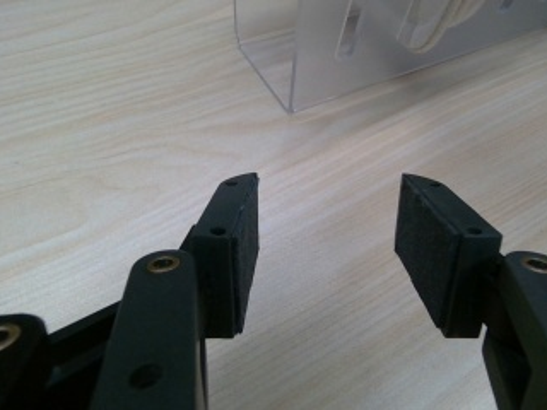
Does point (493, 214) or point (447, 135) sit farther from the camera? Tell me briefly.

Comparing point (447, 135) and point (493, 214), the more distant object is point (447, 135).

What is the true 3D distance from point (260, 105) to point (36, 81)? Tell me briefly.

The estimated distance from point (36, 81) to point (260, 105) is 4.6 in.

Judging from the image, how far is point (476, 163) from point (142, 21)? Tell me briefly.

distance from point (476, 163) to point (142, 21) is roughly 8.4 in

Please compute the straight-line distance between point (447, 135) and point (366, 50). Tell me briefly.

Measured point to point, point (447, 135) and point (366, 50) are 2.5 in apart.

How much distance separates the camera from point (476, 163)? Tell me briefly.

The estimated depth of point (476, 163) from the camera is 7.3 in.

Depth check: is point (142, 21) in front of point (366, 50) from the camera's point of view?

no

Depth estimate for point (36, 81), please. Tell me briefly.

Looking through the camera, point (36, 81) is about 8.0 in away.

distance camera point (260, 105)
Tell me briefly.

In this image, the depth of point (260, 105) is roughly 7.9 in.

